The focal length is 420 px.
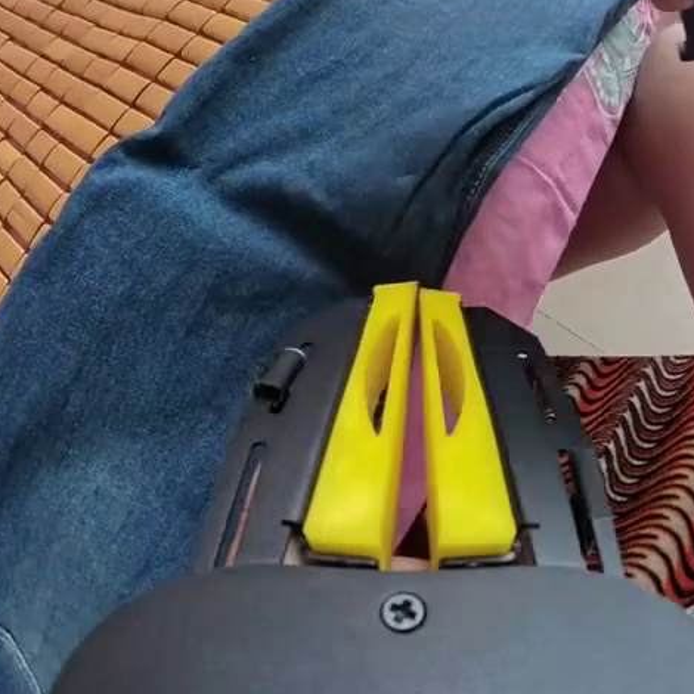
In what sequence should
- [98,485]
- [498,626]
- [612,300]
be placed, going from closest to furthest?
[498,626] < [98,485] < [612,300]

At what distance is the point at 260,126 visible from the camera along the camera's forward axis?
256 mm

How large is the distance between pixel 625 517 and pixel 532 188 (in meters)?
0.272

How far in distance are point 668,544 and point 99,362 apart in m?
0.416

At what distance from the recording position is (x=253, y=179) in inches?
9.94

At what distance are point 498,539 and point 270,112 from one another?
11.08 inches

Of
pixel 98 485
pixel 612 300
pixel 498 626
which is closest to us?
pixel 498 626

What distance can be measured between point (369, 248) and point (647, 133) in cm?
31.6

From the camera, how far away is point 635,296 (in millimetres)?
897

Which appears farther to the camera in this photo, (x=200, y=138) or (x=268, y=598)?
(x=200, y=138)

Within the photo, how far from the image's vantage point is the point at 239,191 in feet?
0.834

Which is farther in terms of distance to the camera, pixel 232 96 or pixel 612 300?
pixel 612 300

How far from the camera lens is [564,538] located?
0.060 meters

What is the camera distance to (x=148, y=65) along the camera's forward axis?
29.1 centimetres

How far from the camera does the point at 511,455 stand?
0.243 ft

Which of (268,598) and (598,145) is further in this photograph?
(598,145)

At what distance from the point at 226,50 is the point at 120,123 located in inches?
4.24

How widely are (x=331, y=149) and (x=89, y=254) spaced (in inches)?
7.02

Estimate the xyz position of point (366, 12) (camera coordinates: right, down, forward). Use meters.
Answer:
(0.006, -0.254, 0.255)

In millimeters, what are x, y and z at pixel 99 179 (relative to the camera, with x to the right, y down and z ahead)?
(-181, -111, 258)

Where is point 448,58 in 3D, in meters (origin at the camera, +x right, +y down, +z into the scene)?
(0.068, -0.209, 0.250)

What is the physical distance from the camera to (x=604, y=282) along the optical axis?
0.906 m

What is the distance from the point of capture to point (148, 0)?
302mm
